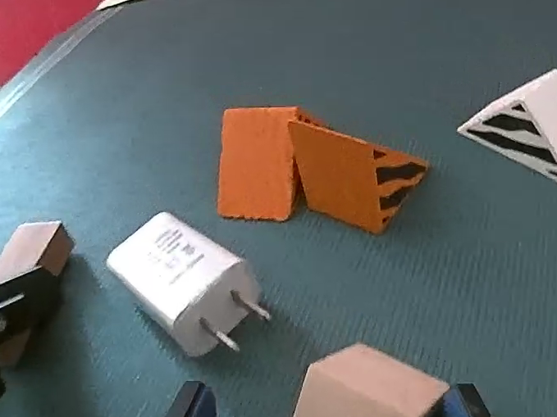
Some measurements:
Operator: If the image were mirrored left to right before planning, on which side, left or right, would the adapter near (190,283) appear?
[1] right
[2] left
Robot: 1
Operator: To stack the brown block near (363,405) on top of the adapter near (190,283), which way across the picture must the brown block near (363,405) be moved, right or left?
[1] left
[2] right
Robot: 1
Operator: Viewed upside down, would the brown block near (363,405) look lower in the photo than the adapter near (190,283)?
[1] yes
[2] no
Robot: 2
